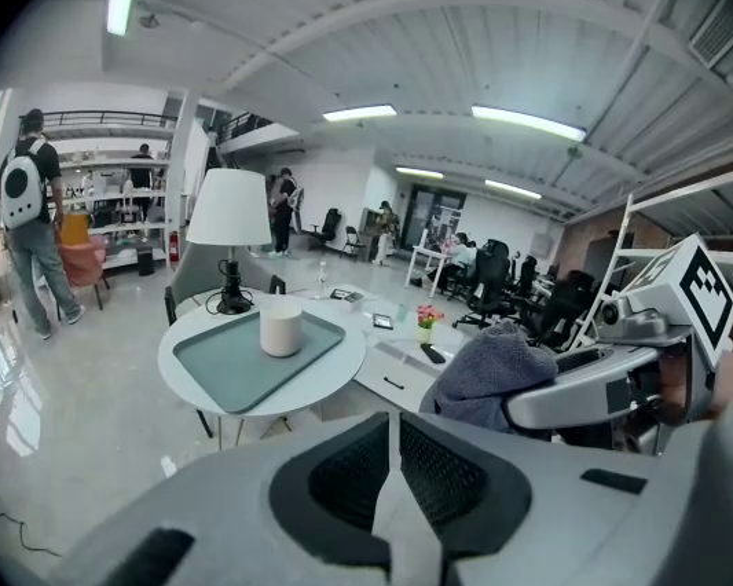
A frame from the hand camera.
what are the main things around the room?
a lamp, a tray, a cup, a round table, flowers, a cloth, office chairs, shelves and some people

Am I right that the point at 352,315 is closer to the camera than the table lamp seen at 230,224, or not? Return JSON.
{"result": false}

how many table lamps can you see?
there's just one table lamp.

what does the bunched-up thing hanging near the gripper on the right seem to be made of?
it looks like soft, fuzzy fabric, like a towel.

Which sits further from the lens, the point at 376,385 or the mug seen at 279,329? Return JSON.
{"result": "point at 376,385"}

